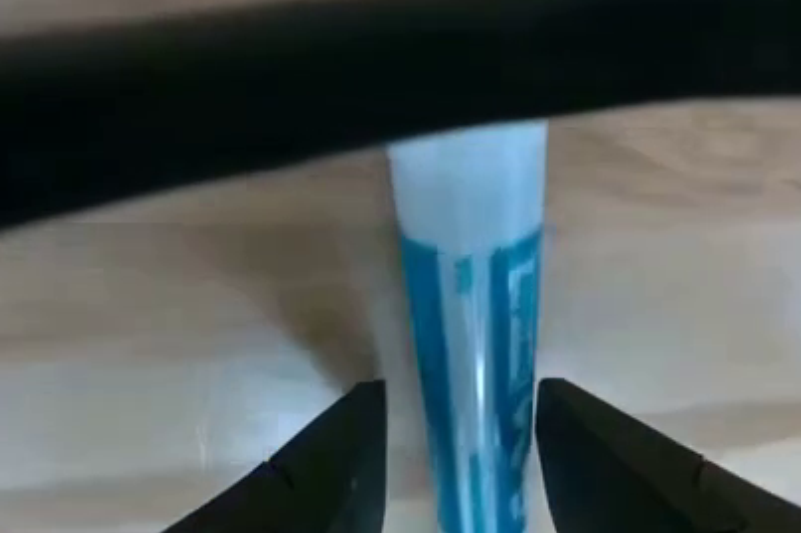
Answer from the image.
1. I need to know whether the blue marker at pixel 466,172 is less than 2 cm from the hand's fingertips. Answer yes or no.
no
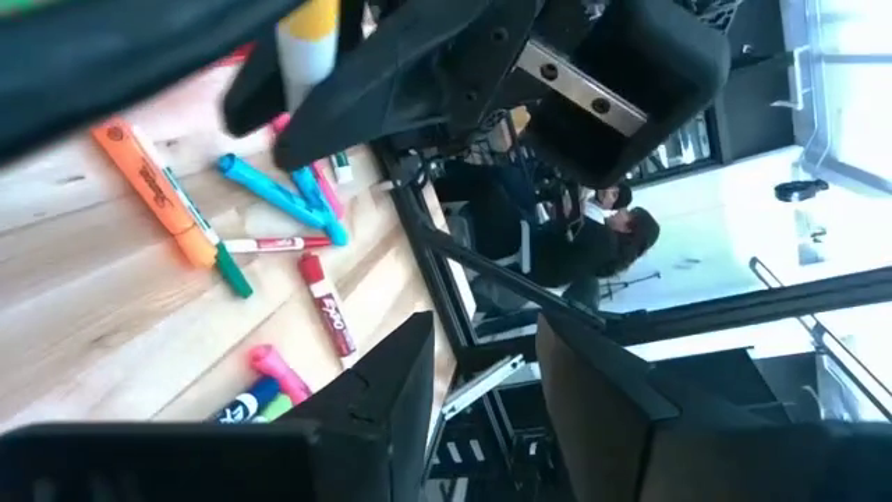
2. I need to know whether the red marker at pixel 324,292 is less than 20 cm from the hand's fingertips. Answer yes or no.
no
